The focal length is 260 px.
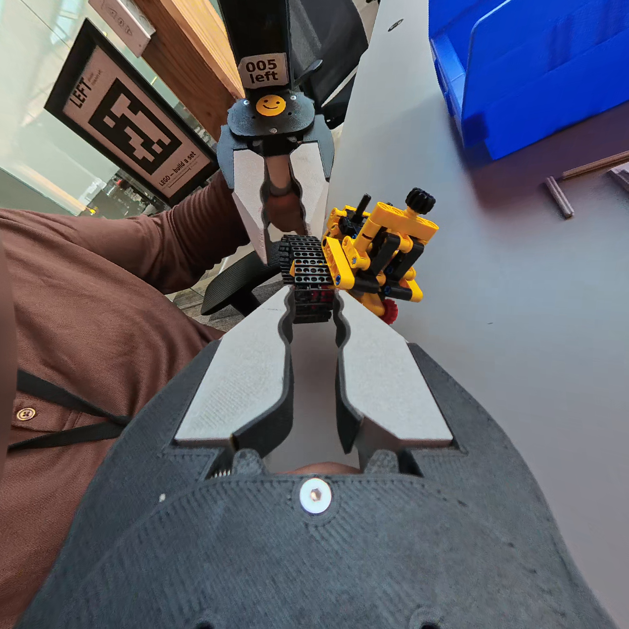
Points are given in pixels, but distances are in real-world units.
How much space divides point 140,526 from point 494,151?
0.303 m

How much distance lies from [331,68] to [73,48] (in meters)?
1.309

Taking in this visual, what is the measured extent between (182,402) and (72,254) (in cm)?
36.7

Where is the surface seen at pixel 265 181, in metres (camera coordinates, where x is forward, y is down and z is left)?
(0.207, -0.104, 0.038)

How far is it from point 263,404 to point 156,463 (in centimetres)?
2.6

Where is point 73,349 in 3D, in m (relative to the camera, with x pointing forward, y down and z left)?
(0.276, 0.036, 0.252)

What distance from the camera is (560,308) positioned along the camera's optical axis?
15.0 centimetres

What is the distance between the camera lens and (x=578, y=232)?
164mm

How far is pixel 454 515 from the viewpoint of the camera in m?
0.047

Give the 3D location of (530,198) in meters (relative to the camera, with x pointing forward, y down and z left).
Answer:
(0.193, -0.085, -0.158)

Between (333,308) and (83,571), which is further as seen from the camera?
(333,308)

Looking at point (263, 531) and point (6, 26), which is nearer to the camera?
point (263, 531)

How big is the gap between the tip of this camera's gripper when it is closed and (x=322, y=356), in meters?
0.095

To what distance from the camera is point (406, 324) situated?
0.200 m

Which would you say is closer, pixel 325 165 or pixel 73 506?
pixel 325 165

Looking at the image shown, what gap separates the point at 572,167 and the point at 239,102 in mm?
263

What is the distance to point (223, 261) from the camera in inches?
90.54

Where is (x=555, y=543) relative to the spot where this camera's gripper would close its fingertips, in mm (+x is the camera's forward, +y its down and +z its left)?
(-105, 55, -44)

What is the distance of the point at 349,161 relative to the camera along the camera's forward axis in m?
0.379

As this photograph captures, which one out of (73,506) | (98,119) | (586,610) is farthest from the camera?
(98,119)

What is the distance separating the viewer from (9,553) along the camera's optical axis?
20.7 cm

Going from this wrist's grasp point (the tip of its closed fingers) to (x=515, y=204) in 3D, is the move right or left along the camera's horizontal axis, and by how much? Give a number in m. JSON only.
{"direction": "right", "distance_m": 0.150}

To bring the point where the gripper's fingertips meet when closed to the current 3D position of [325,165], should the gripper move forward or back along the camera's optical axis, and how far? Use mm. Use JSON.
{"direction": "forward", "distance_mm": 57}

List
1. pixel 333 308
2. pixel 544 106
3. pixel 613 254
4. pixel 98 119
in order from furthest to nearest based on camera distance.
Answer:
pixel 98 119 > pixel 544 106 > pixel 613 254 > pixel 333 308

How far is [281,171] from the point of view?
0.779 feet

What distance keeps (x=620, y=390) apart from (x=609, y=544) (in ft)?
0.209

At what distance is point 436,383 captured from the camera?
7.9 centimetres
